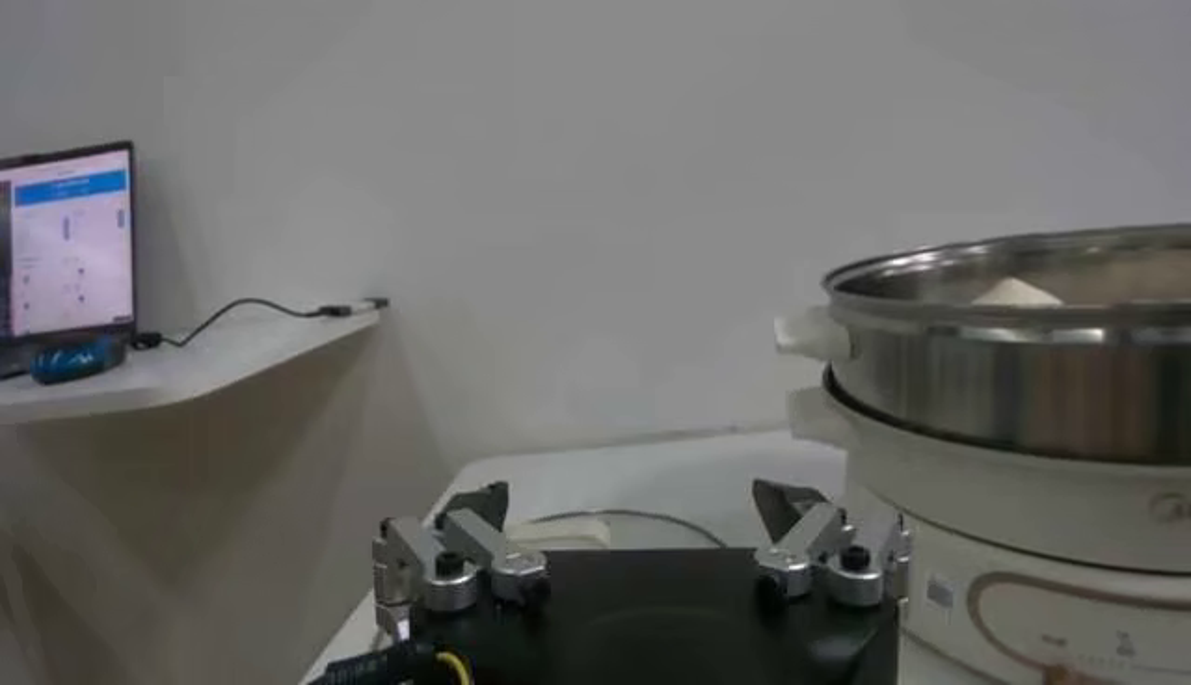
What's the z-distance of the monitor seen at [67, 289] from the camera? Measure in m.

approximately 0.750 m

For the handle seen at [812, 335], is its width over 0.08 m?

no

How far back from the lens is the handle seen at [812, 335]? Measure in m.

approximately 0.390 m

